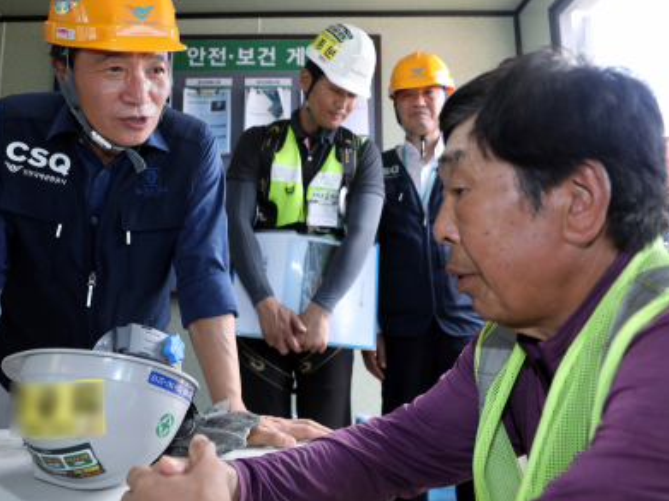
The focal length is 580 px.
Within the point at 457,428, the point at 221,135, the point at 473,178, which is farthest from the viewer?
the point at 221,135

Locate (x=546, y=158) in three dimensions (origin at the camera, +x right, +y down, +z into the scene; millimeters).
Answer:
(205, -91, 598)

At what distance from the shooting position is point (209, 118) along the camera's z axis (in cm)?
321

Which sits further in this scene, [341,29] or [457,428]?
[341,29]

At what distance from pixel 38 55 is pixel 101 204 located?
8.86ft

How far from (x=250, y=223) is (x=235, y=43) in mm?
1805

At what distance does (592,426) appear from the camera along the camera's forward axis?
510 mm

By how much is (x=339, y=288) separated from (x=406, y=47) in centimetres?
204

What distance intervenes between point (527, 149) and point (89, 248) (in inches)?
33.9

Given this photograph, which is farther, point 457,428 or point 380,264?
point 380,264

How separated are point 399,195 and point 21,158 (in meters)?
1.39

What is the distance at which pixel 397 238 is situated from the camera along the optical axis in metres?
2.13

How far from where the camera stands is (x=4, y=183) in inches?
41.9

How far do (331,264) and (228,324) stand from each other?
33.4 inches

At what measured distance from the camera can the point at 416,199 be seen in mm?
2155

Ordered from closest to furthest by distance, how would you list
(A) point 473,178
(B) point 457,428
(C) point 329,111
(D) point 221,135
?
(A) point 473,178 < (B) point 457,428 < (C) point 329,111 < (D) point 221,135

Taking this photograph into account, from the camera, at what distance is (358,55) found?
6.79 feet

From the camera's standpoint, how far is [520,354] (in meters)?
0.72

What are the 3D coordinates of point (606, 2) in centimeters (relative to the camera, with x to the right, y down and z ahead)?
(128, -118, 290)

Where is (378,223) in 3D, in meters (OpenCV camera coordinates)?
(0.15, -0.10, 2.12)

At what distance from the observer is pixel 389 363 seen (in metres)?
2.11

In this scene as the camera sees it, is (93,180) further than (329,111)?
No

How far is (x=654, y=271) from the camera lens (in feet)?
1.78
